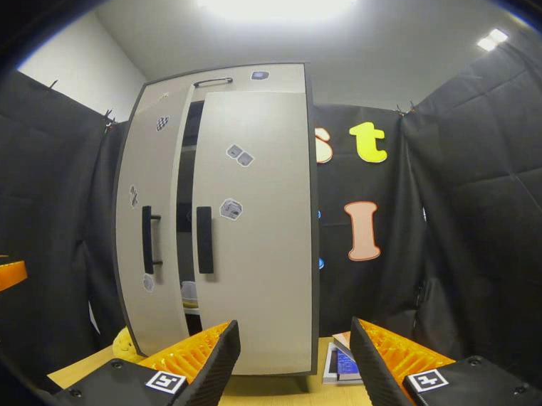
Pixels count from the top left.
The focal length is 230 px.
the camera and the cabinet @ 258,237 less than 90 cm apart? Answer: Yes
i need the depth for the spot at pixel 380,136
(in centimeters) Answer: 116.6 cm
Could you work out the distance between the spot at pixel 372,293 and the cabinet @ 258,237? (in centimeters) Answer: 85.0 cm
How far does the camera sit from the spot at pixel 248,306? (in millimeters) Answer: 431 mm
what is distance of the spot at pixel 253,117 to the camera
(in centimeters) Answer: 49.6 cm
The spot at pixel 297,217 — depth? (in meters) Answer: 0.475 m
